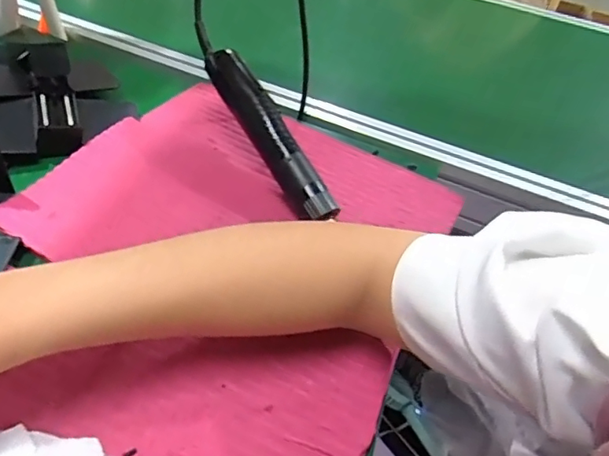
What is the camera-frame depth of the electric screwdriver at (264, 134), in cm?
48.6
